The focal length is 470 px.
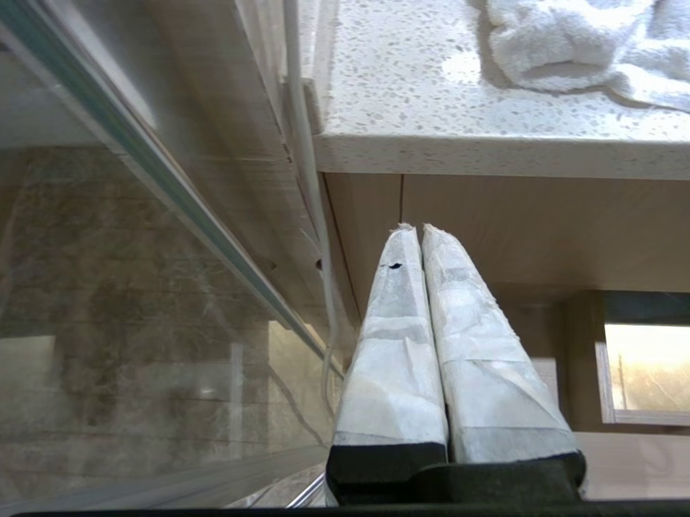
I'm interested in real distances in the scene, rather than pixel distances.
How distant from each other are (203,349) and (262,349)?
0.13m

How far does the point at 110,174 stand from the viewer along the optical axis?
1200 millimetres

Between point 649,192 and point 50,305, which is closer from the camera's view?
point 649,192

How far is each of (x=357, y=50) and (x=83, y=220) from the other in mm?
1089

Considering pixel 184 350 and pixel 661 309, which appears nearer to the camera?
pixel 661 309

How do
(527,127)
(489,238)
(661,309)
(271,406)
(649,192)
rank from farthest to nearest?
(271,406)
(661,309)
(489,238)
(649,192)
(527,127)

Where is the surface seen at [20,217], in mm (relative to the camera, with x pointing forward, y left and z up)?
(1194, 787, 99)

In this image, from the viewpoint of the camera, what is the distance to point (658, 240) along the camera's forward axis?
0.42 metres

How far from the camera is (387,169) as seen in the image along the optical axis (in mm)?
278

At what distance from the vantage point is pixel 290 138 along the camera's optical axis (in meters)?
0.26

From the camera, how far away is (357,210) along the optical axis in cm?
38.4

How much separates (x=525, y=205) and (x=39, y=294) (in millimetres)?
1135

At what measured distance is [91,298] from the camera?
3.616 feet

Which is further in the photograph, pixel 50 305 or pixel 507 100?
pixel 50 305

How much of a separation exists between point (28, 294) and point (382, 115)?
1.14 meters

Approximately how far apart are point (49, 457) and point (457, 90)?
1.10m

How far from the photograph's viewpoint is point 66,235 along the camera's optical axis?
1.16 meters

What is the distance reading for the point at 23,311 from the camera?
43.51 inches

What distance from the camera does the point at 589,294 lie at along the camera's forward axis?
2.250ft

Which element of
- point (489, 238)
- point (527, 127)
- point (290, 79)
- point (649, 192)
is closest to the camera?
point (290, 79)

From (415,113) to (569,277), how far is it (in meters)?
0.37

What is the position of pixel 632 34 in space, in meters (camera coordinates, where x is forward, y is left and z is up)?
(0.251, -0.158, 0.124)

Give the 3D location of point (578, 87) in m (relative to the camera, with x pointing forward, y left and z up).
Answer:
(0.256, -0.130, 0.095)
